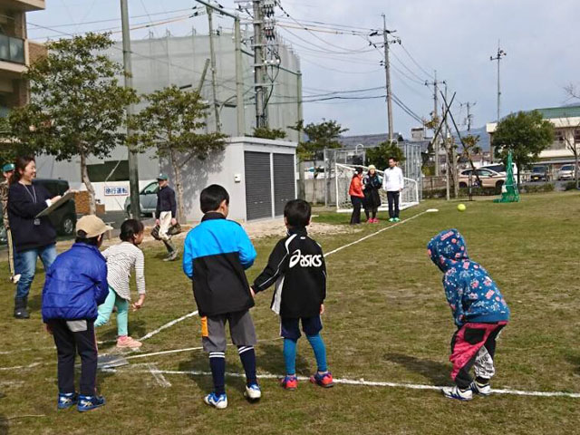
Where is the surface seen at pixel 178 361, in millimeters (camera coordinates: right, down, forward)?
(-966, 1240, 5578)

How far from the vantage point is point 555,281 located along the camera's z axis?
27.8ft

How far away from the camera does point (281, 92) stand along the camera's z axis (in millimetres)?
59156

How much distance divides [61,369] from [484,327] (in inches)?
115

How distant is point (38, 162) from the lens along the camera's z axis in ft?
134

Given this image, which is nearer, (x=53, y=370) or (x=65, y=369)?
(x=65, y=369)

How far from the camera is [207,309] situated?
4363 millimetres

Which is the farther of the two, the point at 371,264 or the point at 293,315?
the point at 371,264

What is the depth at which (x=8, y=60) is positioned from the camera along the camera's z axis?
2603 centimetres

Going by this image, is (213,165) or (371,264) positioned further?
(213,165)

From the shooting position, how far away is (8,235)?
32.5ft

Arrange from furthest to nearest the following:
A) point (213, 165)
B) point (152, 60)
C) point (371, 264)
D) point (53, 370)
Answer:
point (152, 60) > point (213, 165) > point (371, 264) > point (53, 370)

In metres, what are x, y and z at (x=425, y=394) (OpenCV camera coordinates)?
(0.94, 1.23, 4.50)

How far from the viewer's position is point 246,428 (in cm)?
403

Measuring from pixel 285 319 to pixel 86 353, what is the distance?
141cm

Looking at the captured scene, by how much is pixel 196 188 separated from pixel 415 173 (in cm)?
1561

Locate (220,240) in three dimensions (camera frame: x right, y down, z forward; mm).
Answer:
(-470, 157, 4383)

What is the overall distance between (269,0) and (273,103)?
798 inches

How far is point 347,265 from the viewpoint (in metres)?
10.8

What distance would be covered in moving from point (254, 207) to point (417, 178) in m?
14.7

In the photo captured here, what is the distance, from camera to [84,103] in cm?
1686

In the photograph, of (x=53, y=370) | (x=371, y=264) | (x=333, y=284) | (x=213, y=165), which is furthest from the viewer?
(x=213, y=165)

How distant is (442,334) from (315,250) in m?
2.06
